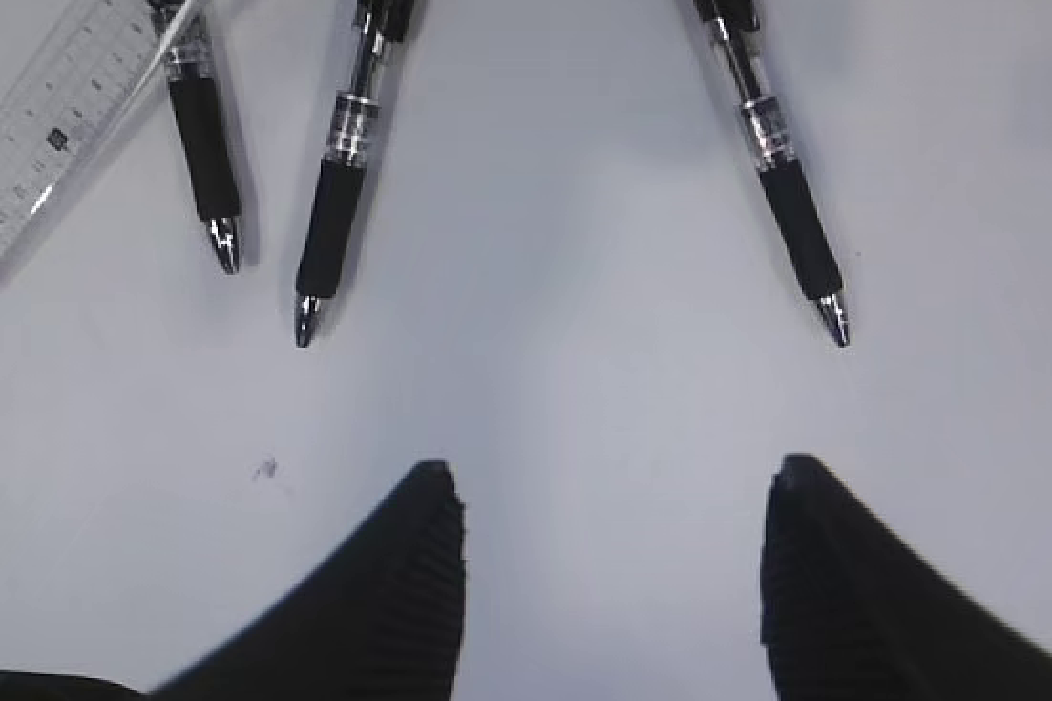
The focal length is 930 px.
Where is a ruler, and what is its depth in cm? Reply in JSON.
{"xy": [104, 48], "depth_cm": 25.7}
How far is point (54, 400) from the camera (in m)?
0.282
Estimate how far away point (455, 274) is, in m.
0.270
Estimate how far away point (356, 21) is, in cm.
25.4
